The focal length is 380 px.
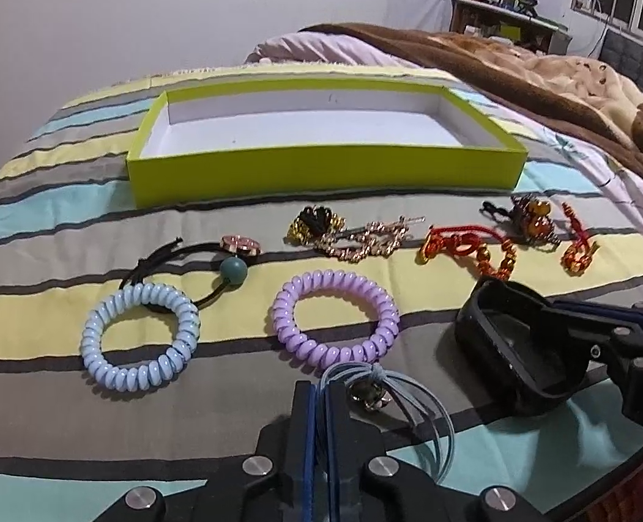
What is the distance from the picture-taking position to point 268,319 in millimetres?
161

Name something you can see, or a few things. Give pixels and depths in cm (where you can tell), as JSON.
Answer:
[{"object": "empty lime-green box", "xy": [327, 172], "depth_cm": 22.8}, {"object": "gold clip", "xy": [358, 236], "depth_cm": 20.5}, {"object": "blue coil tie", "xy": [141, 337]}, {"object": "teal bead", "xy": [232, 267], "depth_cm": 17.2}, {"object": "brown blanket", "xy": [633, 111]}, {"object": "purple coil tie", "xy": [334, 320]}]

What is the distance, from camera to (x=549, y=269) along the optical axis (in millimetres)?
200

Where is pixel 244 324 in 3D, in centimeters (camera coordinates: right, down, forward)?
(-3.3, 2.7, 15.7)

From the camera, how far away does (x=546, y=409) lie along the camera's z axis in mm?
120

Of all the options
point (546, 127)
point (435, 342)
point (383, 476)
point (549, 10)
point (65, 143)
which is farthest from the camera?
point (549, 10)

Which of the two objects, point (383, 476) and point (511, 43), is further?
point (511, 43)

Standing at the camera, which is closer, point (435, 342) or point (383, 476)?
point (383, 476)

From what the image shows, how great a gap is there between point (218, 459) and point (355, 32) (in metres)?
0.84

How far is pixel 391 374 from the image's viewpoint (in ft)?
0.46

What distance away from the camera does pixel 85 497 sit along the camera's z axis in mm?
92

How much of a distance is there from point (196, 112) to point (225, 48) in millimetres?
1206

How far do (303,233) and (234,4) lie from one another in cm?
142.1

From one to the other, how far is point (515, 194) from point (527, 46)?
2468mm

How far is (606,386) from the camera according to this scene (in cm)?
13.6

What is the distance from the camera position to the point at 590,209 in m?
0.26

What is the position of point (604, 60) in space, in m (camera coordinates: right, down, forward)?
(1.801, -1.346, 1.647)

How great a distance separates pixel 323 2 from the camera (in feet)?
4.64
